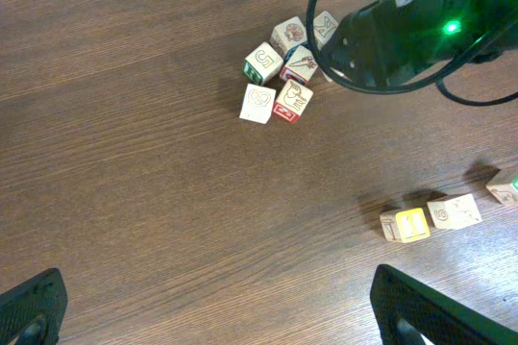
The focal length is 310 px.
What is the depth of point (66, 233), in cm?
32.9
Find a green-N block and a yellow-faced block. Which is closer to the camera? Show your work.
Green-N block: pixel (251, 72), depth: about 34.2 cm
Yellow-faced block: pixel (405, 222), depth: about 30.9 cm
Depths: 30.9 < 34.2
Answer: yellow-faced block
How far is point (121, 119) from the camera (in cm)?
34.8
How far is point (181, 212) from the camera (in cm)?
33.6
